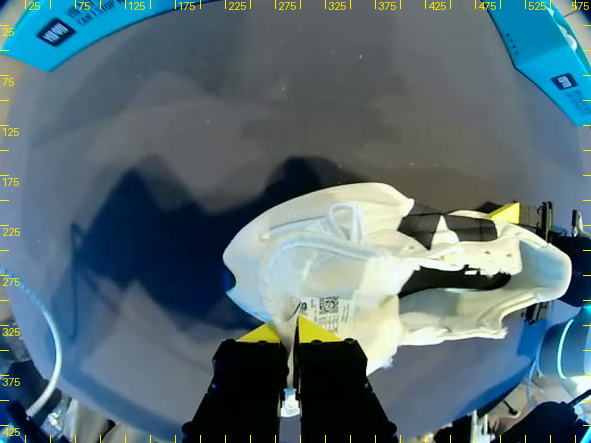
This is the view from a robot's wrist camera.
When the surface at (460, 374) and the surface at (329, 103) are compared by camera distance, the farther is the surface at (460, 374).
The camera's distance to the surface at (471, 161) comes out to 0.192m.
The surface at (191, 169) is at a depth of 0.183m.
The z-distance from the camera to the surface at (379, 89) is 0.182m.
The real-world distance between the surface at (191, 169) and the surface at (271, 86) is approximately 0.100m.
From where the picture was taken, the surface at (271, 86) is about 0.179m away.
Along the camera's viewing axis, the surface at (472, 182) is 0.194m out.
